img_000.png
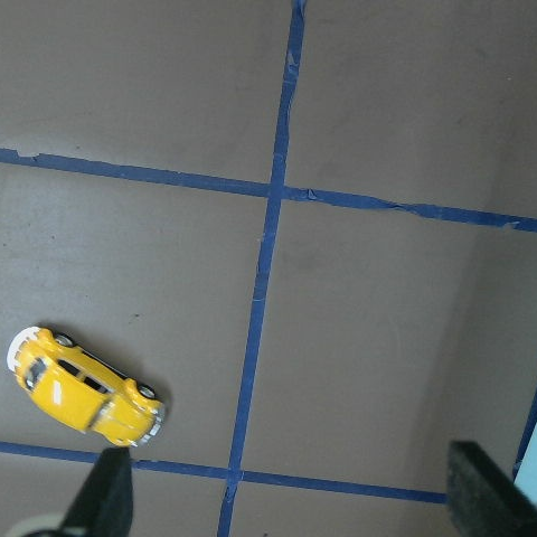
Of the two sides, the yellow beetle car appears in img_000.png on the left.
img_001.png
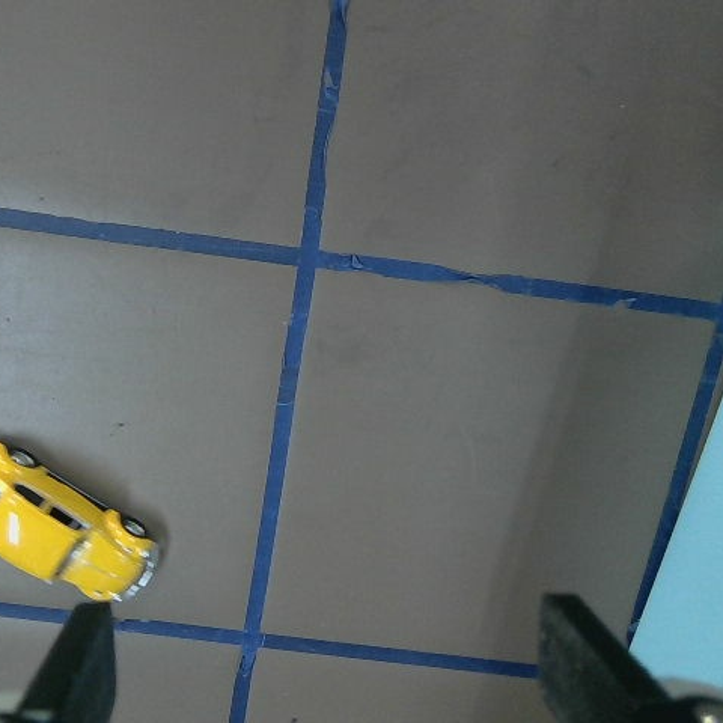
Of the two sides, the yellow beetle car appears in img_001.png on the left.
